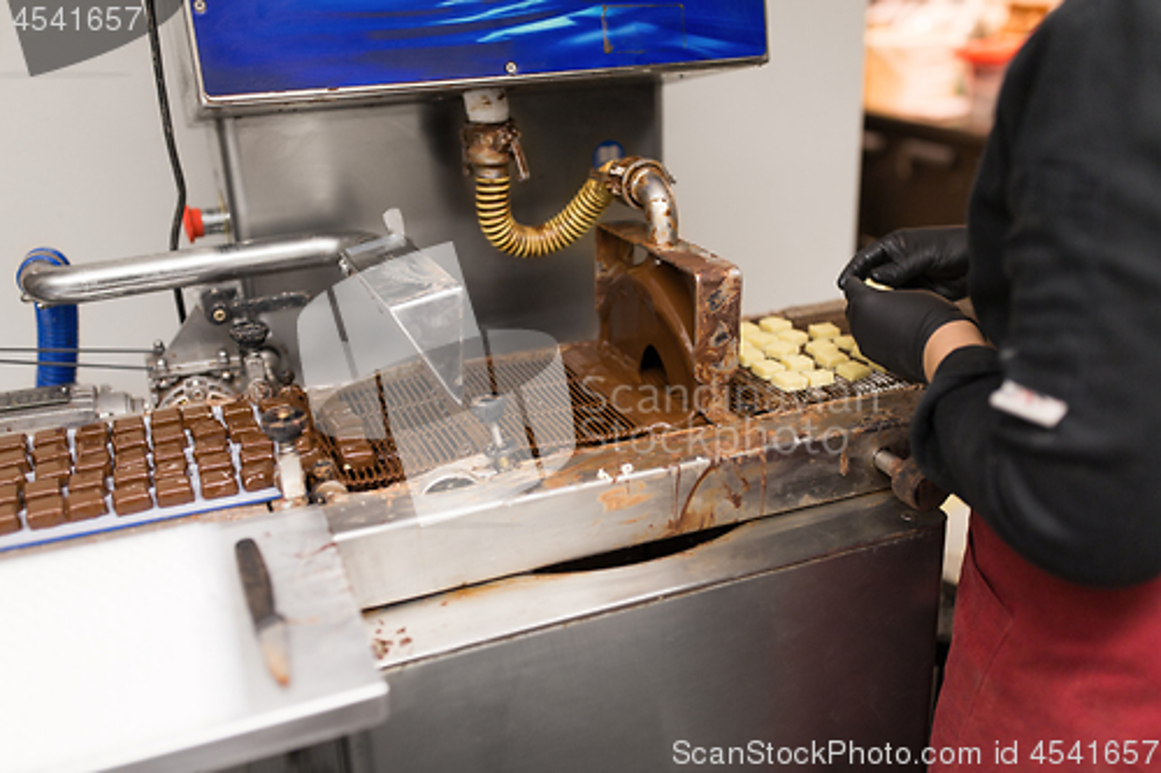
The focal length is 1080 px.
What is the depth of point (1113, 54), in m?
0.785
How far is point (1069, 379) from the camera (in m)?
0.809
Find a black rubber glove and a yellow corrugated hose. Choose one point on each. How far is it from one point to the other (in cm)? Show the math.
Black rubber glove: pixel (916, 261), depth ≈ 121.5 cm
Yellow corrugated hose: pixel (537, 233), depth ≈ 140.3 cm
Difference in the image plane ≈ 43.8 cm
Depth difference = 140.3 - 121.5 = 18.8 cm
Total distance = √(difference in the image plane² + depth difference²) = √(43.8² + 18.8²) = 47.7 cm
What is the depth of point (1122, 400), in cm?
80.4
